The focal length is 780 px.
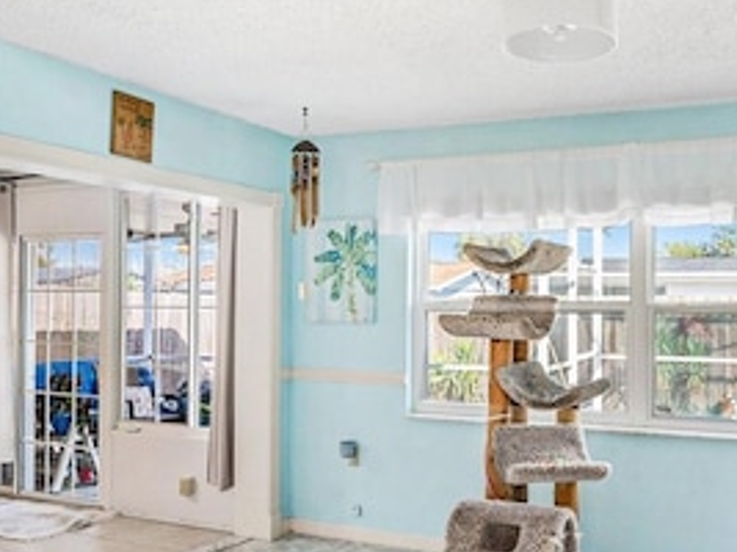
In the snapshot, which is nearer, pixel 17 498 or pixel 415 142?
pixel 415 142

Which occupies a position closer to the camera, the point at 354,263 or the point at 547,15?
the point at 547,15

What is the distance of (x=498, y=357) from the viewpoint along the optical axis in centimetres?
341

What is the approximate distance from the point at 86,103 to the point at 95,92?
0.07 metres

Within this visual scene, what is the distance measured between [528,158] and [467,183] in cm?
36

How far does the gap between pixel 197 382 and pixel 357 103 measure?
7.20 feet

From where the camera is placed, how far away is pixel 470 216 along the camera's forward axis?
4152mm

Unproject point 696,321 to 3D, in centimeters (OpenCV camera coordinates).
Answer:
(163, 22, 364)

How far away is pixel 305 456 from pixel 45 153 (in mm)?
2188

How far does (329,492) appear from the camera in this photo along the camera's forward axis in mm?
4660

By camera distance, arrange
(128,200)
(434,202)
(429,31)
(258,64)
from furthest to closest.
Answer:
(128,200) > (434,202) > (258,64) > (429,31)

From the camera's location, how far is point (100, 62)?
3.57m

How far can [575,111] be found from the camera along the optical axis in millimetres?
3883

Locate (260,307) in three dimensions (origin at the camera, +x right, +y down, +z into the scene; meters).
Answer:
(-0.58, 0.19, 4.76)

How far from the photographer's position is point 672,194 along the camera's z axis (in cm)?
359

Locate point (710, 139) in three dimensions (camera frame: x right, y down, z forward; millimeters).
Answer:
(1633, -658, 3519)

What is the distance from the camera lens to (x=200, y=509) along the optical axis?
508 cm

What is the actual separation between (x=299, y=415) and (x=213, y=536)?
2.84 ft

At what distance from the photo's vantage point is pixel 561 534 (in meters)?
3.09

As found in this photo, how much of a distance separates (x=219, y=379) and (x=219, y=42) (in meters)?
2.26

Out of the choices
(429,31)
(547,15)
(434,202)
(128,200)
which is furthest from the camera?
(128,200)

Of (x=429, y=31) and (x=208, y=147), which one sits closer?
(x=429, y=31)

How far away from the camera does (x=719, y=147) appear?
3476 mm
